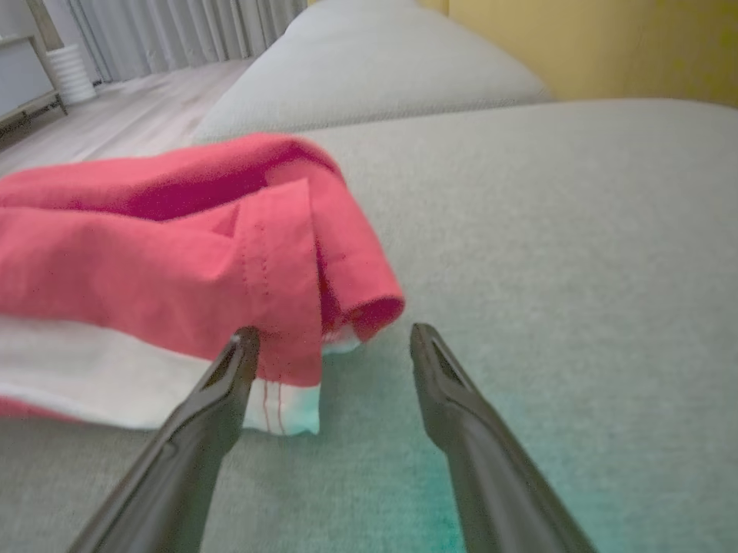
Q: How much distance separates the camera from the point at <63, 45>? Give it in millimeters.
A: 2580 millimeters
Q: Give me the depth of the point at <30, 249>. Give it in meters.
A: 0.114 meters
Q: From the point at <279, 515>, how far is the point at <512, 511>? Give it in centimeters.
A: 8.3 centimeters
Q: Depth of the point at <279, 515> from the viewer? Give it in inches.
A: 4.5 inches
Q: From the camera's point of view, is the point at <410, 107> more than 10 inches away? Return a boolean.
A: true
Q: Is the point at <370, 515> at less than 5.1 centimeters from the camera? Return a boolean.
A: false
